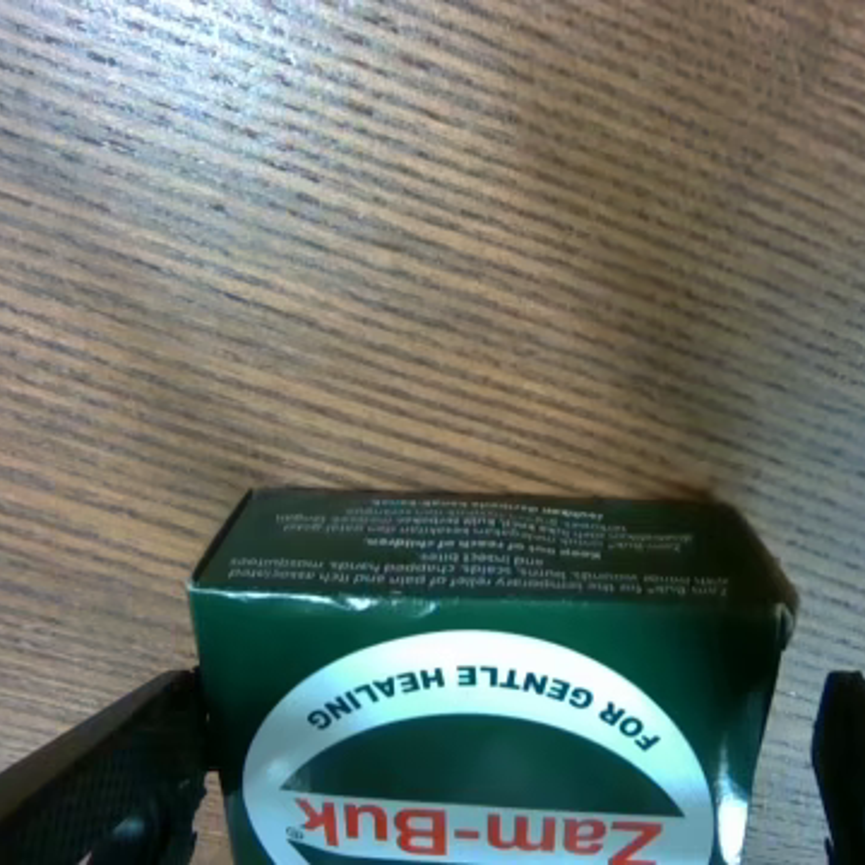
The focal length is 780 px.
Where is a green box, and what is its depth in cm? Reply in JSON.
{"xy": [493, 657], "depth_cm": 8.2}
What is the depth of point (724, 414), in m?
0.103
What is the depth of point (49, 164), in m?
0.092
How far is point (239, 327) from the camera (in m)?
0.099
